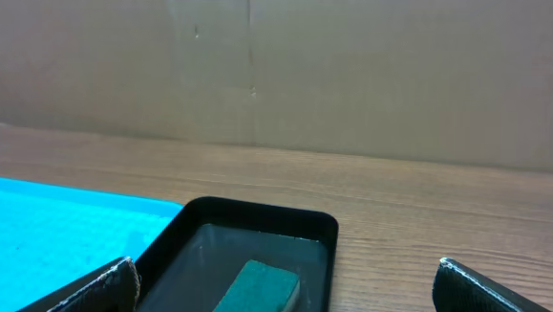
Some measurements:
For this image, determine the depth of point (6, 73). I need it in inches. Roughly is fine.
29 inches

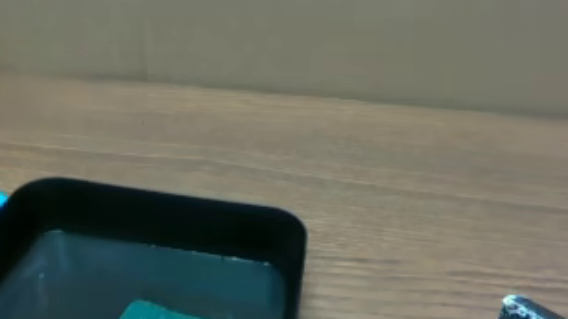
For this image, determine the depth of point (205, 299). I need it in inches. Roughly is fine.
14 inches

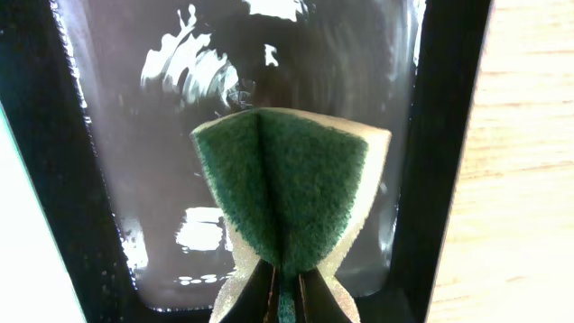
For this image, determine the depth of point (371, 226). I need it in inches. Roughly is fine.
7 inches

